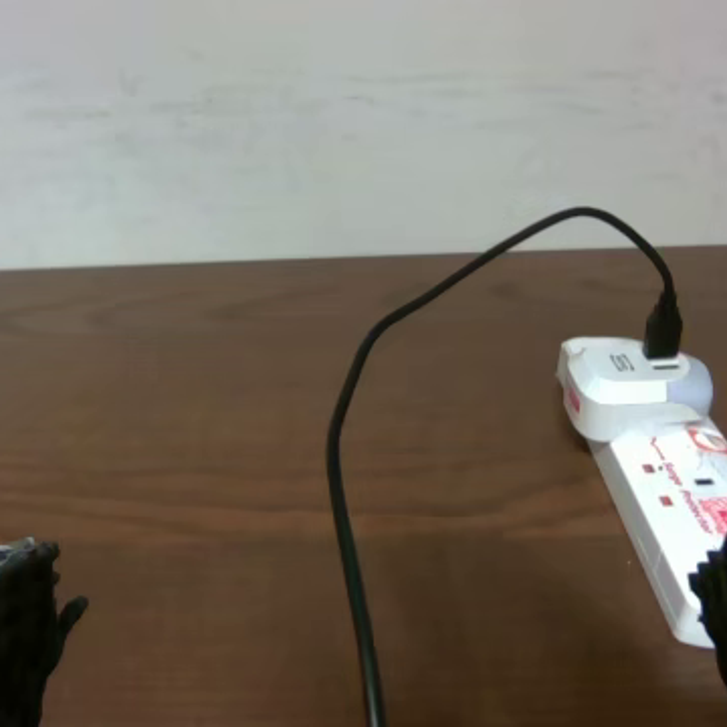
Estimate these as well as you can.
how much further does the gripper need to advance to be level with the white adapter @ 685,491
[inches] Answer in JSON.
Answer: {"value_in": 6.9}
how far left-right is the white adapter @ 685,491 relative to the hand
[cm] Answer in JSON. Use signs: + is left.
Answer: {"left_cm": -14.3}
